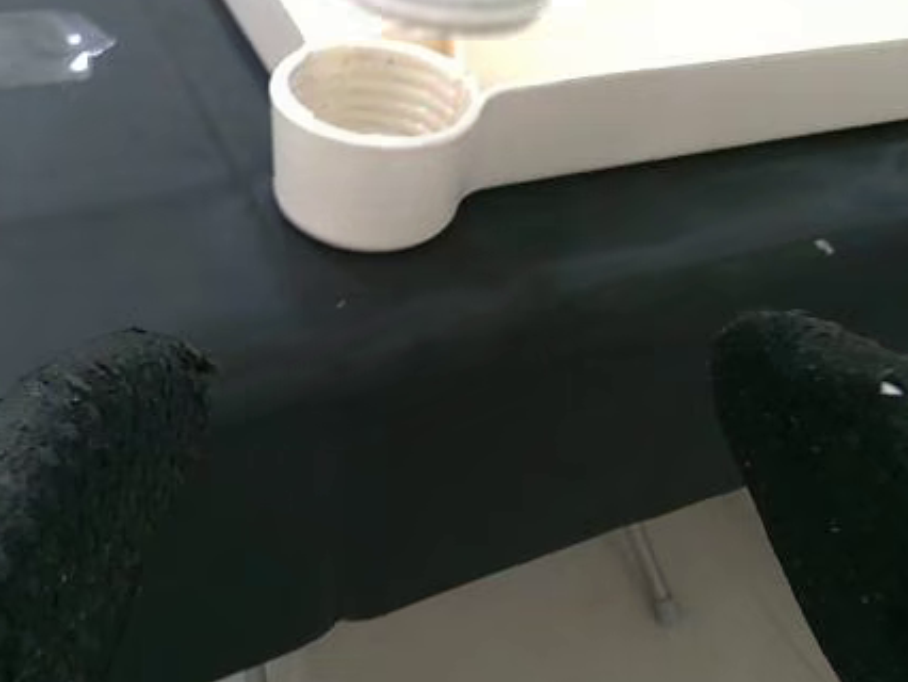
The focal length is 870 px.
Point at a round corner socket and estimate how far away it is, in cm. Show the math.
Pixel: (374, 118)
Edges: (273, 144), (465, 144)
Size in pixels = 465 − 273 = 192 px
Actual size ≈ 5.5 cm
Distance = focal length × actual size ÷ size in pixels = 870 × 5.5 ÷ 192 = 24.9 cm
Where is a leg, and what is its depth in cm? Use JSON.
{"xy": [663, 599], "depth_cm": 101.0}
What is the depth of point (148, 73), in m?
0.330
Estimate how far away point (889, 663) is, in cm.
7.0
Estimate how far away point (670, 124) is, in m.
0.299
